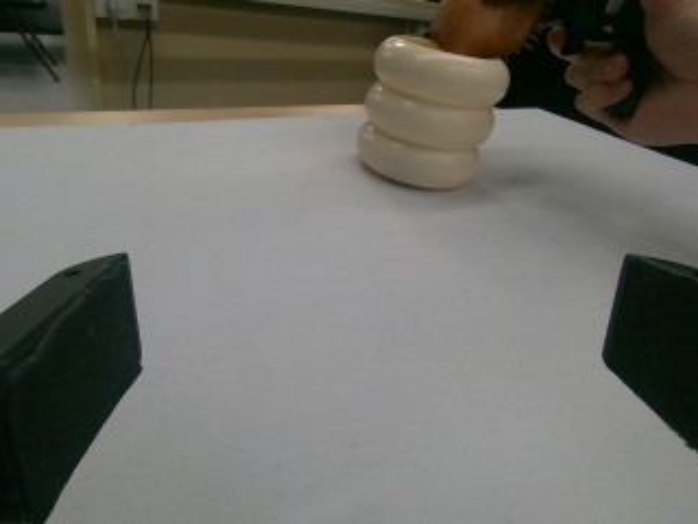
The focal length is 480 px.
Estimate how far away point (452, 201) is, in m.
0.367
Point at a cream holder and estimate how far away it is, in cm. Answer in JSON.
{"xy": [437, 92], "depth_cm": 33.2}
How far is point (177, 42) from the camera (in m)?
1.456
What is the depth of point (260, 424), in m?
0.174
